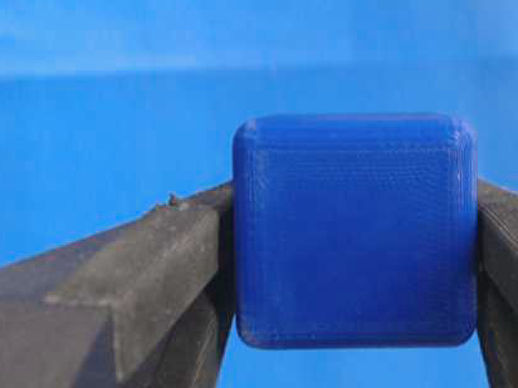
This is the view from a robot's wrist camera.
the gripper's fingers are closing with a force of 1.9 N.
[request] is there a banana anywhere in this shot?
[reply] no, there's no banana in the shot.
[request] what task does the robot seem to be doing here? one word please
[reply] grasping
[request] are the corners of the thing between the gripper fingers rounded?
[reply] yes, its corners are rounded.
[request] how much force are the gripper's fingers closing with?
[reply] they're closing with a force of 1.9 N.
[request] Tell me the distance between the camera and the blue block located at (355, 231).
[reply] ~13.7 cm
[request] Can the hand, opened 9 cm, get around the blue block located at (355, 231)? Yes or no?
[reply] yes
